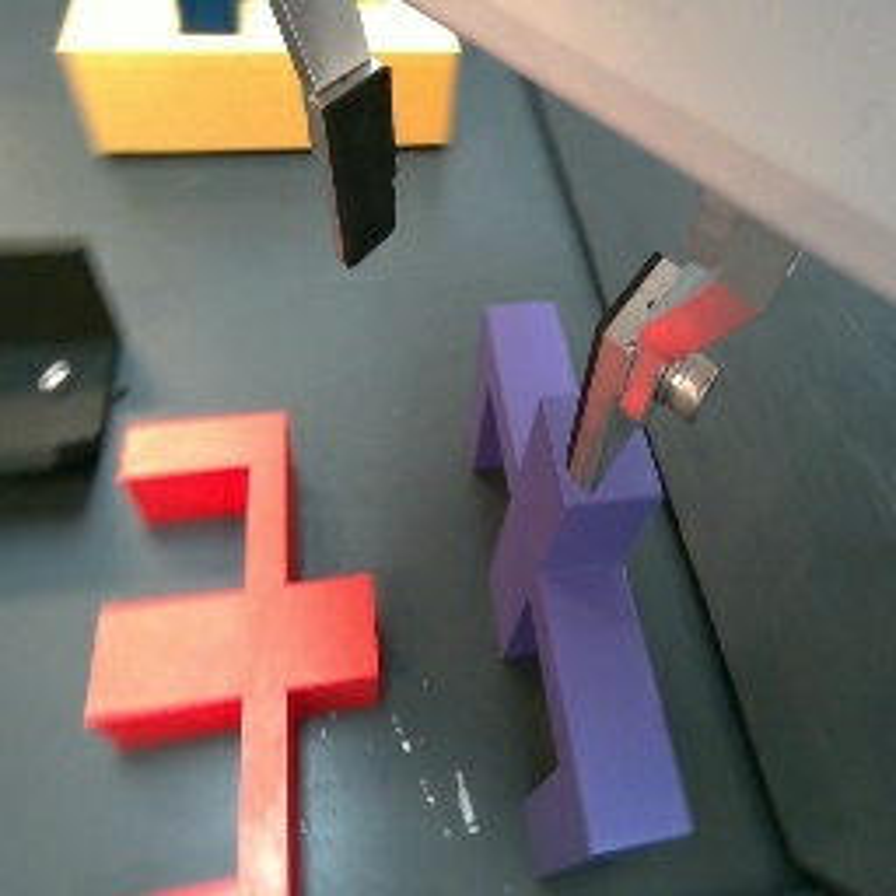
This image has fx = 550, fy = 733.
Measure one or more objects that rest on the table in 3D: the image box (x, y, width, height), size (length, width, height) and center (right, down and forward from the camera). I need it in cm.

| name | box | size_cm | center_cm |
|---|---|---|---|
| purple plastic block | [472, 304, 221, 571] | [15.3, 3.4, 10.1] | [3.9, 2.8, 20.5] |

